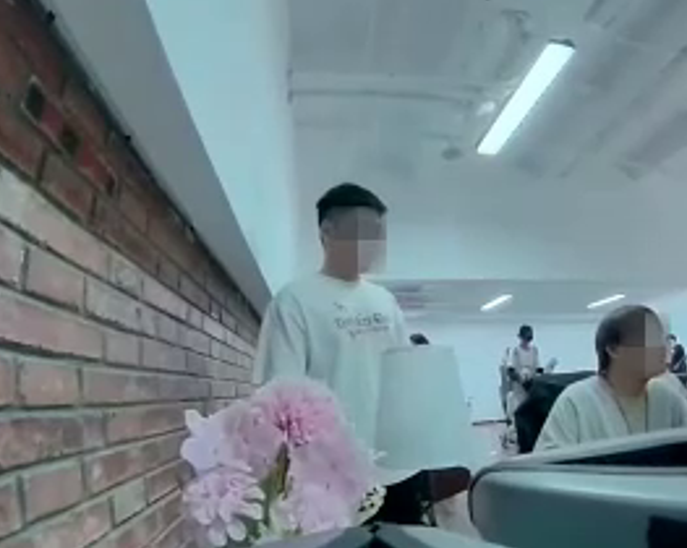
Query: Out of the spot at pixel (667,191) and the spot at pixel (100,361), which one is the farther away?
Result: the spot at pixel (667,191)
Query: Is the spot at pixel (403,397) less than 32 centimetres from the camera?
Result: no
Query: How far back from the lens is the spot at pixel (656,92), in centimeters?
Result: 259.9 centimetres
Query: For my depth test, please say which of the spot at pixel (568,16) and the spot at pixel (71,76) is the farther object.
Result: the spot at pixel (568,16)
